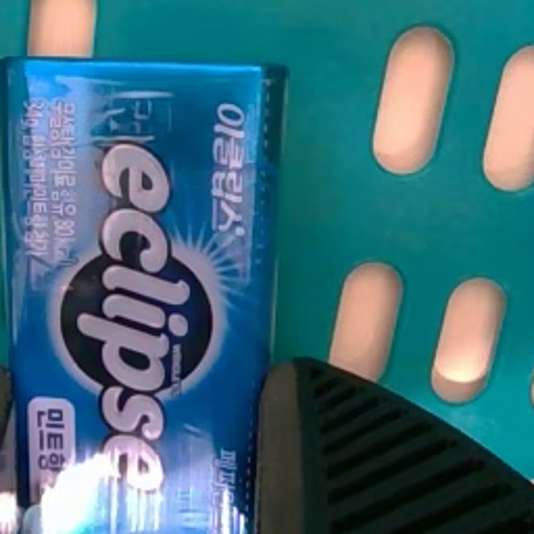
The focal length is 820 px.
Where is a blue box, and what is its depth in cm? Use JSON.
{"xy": [140, 165], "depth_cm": 11.1}
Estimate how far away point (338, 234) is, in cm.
13.5
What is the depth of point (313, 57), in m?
0.13
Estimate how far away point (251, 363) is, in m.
0.12
